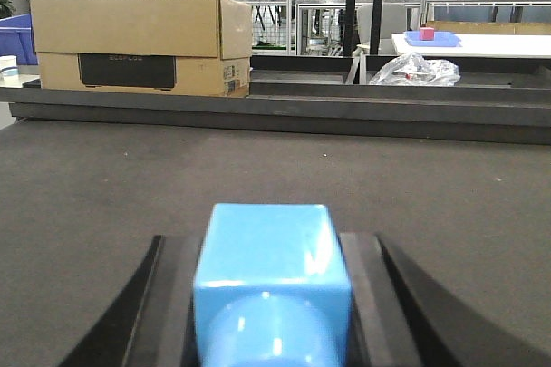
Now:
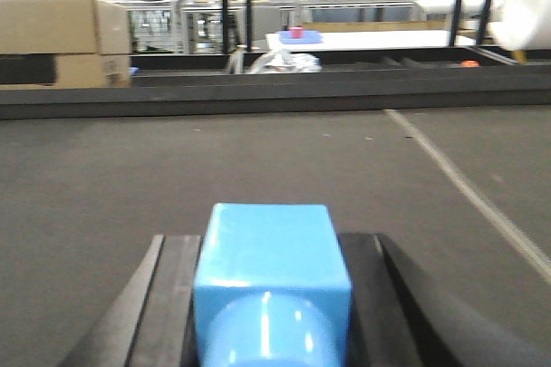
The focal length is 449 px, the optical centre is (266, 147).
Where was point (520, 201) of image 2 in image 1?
out of view
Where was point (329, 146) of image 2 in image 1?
[501, 194]
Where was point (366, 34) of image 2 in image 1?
[512, 39]
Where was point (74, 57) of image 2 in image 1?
[195, 61]
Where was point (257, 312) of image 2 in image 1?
moved
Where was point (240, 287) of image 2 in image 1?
moved
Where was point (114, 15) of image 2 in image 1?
[237, 15]
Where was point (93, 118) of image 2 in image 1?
[209, 128]
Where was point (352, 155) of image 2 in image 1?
[537, 213]
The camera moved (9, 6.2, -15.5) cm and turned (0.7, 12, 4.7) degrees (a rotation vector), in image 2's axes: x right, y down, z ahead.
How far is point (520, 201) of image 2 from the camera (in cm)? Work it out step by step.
Match in image 1: out of view, so can't triangulate
Depth by eye ≈ 72.1 cm
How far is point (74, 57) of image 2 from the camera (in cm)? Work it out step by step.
Match in image 1: (195, 61)
Lens distortion: small
Corrected for the turn = (195, 61) rotated by (-0.7, -12, -4.7) degrees = (87, 72)
Parallax in y = 72 - 57 = 15 px
Pixels from centre = 72 - 147 = -75 px
Depth = (focal length × move down - pixels from centre × move ahead) / parallax = (449 × 6.2 - (-75) × (-15.5)) / 15 = (2783.8 - 1162.5) / 15 = 1621.3 / 15 = 108.1 cm
